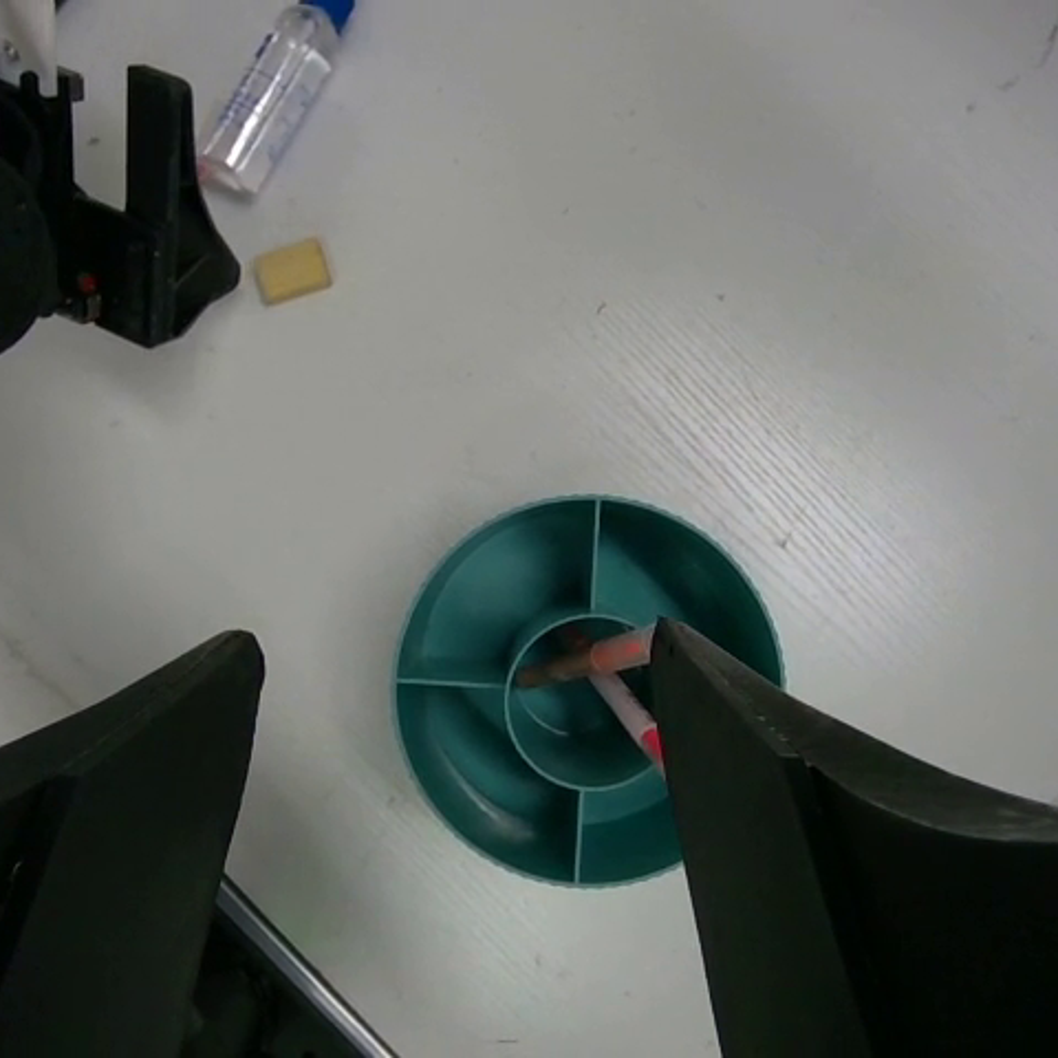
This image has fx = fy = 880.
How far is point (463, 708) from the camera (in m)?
0.383
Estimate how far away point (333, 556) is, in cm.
42.8
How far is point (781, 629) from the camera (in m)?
0.419
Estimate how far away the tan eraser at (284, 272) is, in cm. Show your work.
True size ≈ 3.6 cm
Opposite edges: (256, 281), (326, 261)
Apparent size = √((326 - 256)² + (281 - 261)²) = 73 px
Depth = focal length · true size / apparent size = 880 · 3.6 / 73 = 43.4 cm
